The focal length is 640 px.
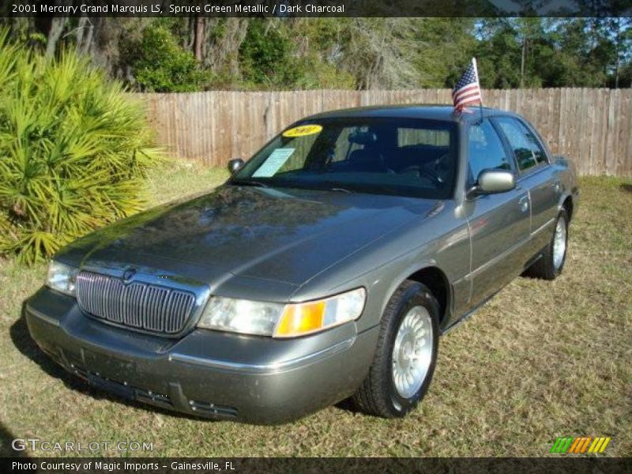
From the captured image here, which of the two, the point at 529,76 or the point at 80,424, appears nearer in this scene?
the point at 80,424

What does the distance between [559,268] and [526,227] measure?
1.51 metres

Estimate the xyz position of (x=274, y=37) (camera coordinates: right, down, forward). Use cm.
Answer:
(-154, -740, 2389)

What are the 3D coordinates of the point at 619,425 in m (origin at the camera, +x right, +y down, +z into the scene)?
(1.61, 1.00, 3.41)

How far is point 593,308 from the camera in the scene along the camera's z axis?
5.18 metres

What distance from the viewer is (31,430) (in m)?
3.37

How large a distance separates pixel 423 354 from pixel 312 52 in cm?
2514

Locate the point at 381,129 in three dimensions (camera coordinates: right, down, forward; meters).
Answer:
(0.46, -0.74, 4.48)

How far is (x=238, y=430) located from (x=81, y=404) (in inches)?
37.0

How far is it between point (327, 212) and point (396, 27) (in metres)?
28.8

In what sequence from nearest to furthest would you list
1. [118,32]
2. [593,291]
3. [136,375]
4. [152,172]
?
1. [136,375]
2. [593,291]
3. [152,172]
4. [118,32]

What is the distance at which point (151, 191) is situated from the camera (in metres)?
10.9

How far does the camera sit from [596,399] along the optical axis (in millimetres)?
3682

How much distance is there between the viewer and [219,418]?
9.39ft

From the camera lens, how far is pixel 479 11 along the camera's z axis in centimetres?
4309

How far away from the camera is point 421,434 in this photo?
3.33 m

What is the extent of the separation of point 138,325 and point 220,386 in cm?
56

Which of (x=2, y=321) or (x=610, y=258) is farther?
(x=610, y=258)

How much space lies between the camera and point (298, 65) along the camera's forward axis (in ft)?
81.3

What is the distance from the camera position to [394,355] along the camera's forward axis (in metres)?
3.30

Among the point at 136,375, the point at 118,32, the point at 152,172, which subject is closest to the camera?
the point at 136,375

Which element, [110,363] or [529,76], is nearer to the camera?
[110,363]

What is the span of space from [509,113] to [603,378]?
2.45m
